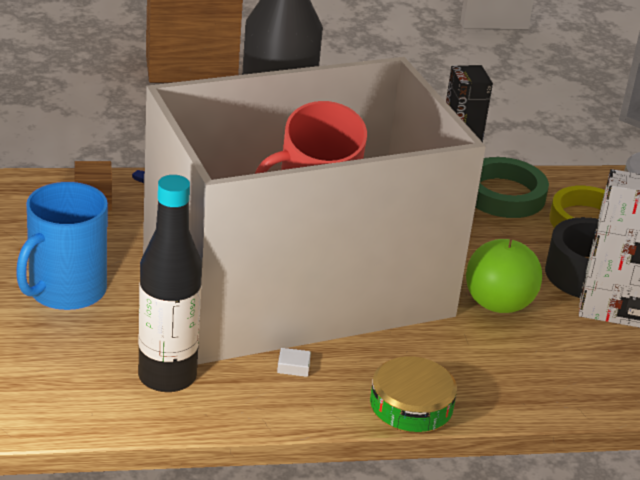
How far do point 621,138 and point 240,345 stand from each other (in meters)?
2.068

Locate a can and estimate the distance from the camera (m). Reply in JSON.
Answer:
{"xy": [413, 394], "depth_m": 1.441}

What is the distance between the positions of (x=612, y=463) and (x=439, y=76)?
1367 millimetres

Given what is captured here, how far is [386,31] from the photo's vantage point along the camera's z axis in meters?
3.750

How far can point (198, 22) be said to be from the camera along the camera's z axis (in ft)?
10.970

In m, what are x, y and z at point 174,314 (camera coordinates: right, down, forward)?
(-0.141, 0.072, 1.409)

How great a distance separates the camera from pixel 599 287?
1.603 metres

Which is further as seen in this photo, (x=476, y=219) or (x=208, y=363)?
(x=476, y=219)

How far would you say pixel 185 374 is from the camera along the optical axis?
1.461m

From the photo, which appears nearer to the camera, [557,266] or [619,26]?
[557,266]

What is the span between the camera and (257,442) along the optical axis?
4.644 ft

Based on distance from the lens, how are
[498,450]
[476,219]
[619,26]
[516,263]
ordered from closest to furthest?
[498,450], [516,263], [476,219], [619,26]

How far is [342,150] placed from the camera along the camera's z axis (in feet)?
5.016

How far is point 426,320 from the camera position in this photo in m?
1.596

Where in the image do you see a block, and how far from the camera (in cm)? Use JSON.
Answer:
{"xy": [294, 362], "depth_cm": 149.9}

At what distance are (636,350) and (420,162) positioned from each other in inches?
13.31

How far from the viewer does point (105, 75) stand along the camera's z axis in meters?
3.430

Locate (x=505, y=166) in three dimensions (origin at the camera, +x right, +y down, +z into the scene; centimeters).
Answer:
(23.6, -9.3, 184.9)

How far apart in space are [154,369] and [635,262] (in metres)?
0.533
